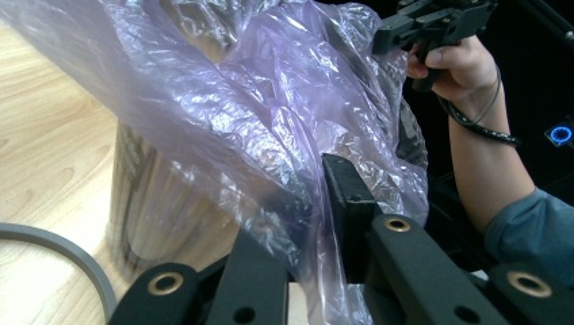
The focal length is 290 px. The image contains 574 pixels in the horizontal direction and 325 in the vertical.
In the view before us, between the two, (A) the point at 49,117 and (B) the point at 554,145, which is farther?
(B) the point at 554,145

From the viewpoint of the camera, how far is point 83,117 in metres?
0.363

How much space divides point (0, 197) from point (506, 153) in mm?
587

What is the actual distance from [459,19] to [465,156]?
0.223 meters

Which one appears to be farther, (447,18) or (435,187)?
(435,187)

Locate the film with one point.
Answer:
(271,136)

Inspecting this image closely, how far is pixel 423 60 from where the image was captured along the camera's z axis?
12.32 inches

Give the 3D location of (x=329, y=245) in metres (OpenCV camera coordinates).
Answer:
(0.012, 0.023, 0.082)

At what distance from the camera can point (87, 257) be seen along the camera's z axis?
10.57 inches

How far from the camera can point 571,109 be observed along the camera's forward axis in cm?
87.0

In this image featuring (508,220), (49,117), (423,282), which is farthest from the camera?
(508,220)

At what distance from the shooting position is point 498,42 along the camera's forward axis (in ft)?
2.836

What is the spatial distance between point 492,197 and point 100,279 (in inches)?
19.81

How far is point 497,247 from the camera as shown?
43.6cm

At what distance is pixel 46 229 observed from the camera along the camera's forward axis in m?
0.276

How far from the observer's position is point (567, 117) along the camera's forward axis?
88.2 centimetres

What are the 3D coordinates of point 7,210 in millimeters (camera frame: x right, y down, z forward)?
(-259, 44, 270)

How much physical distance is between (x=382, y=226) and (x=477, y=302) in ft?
0.081
